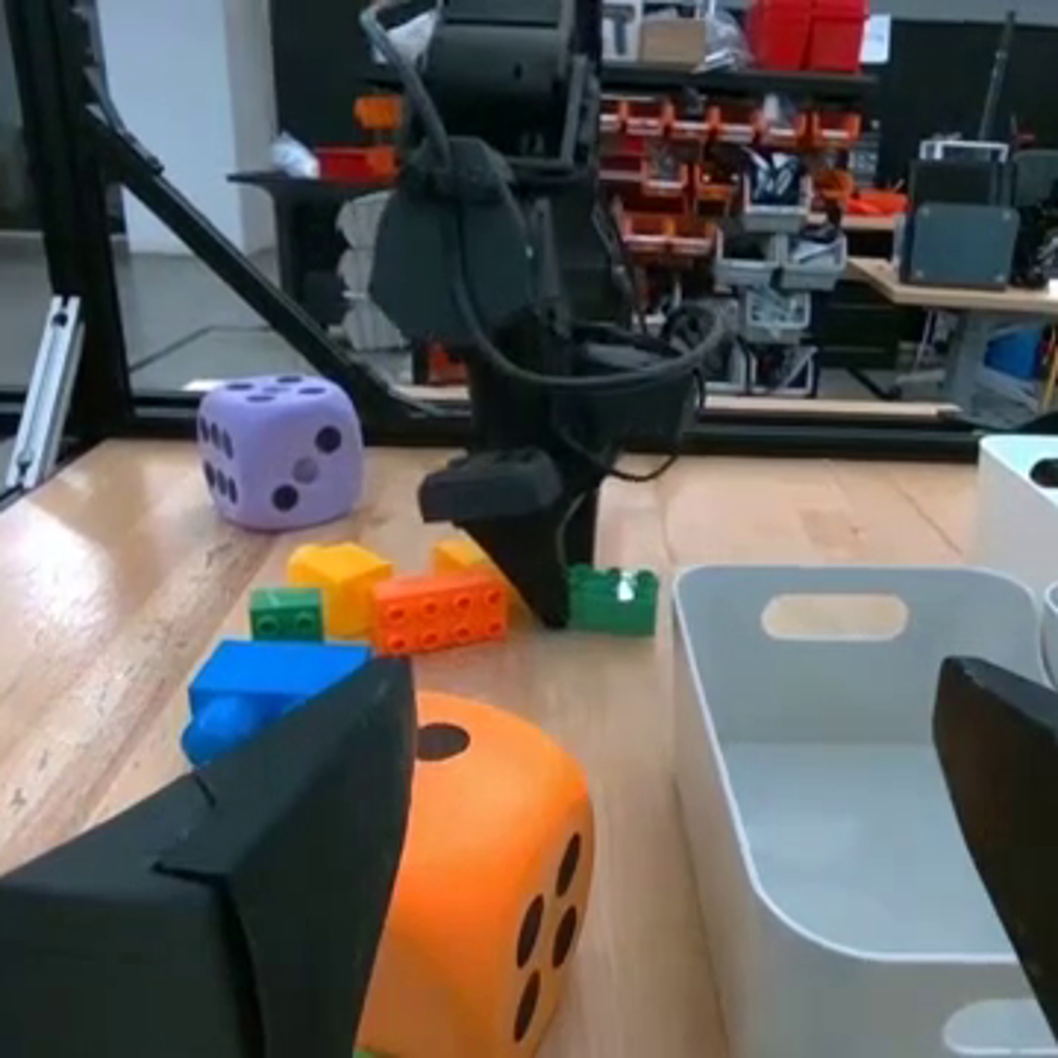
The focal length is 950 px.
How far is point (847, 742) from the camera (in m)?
0.389
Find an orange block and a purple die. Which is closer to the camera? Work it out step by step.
Orange block: pixel (442, 612), depth ≈ 45.3 cm
Purple die: pixel (277, 424), depth ≈ 54.8 cm
Depths: 45.3 < 54.8
Closer to the camera: orange block
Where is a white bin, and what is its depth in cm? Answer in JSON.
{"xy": [865, 968], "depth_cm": 19.0}
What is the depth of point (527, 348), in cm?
39.8
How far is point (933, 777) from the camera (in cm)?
37.3
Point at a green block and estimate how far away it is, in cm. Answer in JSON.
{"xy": [609, 592], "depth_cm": 47.4}
